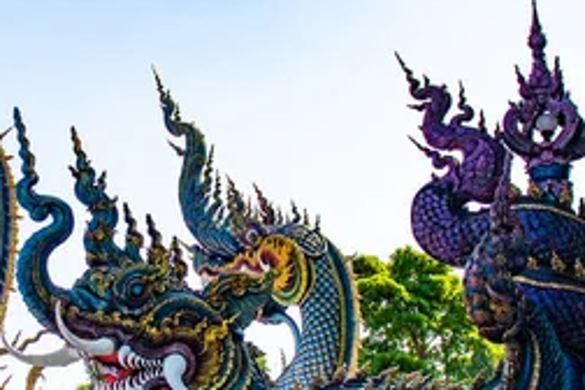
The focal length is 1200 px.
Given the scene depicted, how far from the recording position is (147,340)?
5626 millimetres

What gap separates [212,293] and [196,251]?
575 centimetres

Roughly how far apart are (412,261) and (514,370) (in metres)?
22.6

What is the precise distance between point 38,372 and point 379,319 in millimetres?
22824

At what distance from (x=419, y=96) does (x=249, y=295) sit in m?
4.04

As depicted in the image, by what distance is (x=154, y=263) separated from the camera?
5.91 metres

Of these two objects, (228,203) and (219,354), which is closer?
(219,354)

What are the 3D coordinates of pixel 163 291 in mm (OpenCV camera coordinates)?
(-623, 466, 5771)

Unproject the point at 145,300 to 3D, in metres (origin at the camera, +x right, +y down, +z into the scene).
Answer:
(-0.70, 0.51, 5.69)

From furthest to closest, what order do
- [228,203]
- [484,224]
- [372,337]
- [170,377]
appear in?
[372,337]
[228,203]
[484,224]
[170,377]

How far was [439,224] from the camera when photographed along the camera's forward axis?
30.9ft

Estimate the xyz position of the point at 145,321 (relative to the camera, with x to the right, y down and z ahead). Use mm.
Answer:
(-695, 598, 5614)

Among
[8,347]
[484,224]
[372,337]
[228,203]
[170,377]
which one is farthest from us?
[372,337]

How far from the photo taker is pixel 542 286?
29.0 feet

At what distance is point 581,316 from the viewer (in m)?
8.86

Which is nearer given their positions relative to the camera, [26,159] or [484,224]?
[26,159]

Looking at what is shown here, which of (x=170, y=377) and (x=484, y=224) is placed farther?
(x=484, y=224)

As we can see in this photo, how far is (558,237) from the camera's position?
9038 millimetres

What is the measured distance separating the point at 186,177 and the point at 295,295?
5.55ft

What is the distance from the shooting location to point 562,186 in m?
9.39

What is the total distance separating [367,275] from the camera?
30.6 metres

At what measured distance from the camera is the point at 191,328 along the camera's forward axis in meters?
5.73

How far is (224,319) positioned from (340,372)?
195 inches
